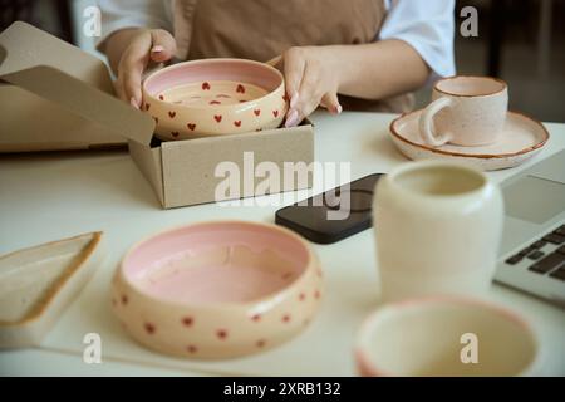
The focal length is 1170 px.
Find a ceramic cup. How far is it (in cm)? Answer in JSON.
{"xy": [447, 341], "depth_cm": 81.2}
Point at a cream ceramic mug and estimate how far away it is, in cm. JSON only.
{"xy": [436, 230], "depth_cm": 82.3}
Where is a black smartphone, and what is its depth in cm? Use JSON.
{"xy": [333, 212], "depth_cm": 103.1}
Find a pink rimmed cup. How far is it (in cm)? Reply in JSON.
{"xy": [217, 289], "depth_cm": 91.3}
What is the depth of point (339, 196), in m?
1.060
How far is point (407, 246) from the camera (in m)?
0.839
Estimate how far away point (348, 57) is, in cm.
130.3
